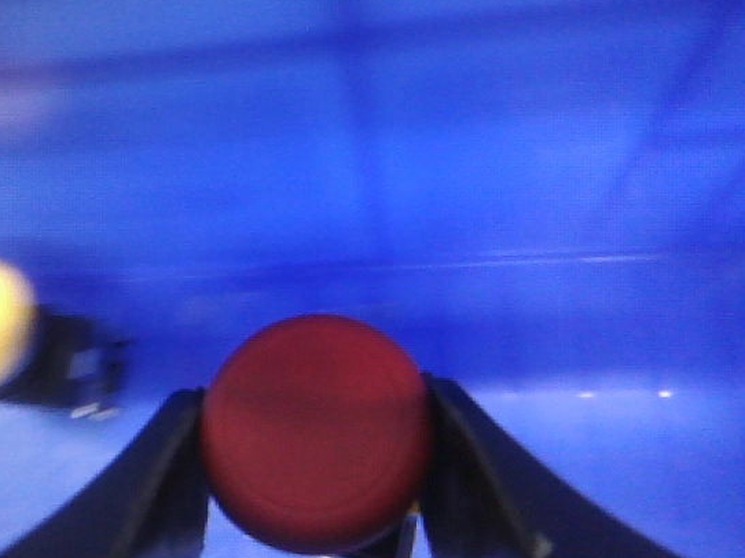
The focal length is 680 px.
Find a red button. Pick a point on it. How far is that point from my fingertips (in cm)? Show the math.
Where the fingertips would meet: pixel (318, 435), depth ≈ 11.7 cm
Red button: pixel (315, 419), depth ≈ 9.9 cm
Ahead = object depth - fingertip depth = 9.9 - 11.7 = -1.8 cm
Right of the fingertips ≈ -0.1 cm
Down from the fingertips ≈ -0.7 cm
Total distance = √(ahead² + right² + down²) = √((-1.8)² + (-0.1)² + (-0.7)²) = 1.9 cm
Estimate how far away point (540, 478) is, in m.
0.08
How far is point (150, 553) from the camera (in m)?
0.08
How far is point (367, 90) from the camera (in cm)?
14.0
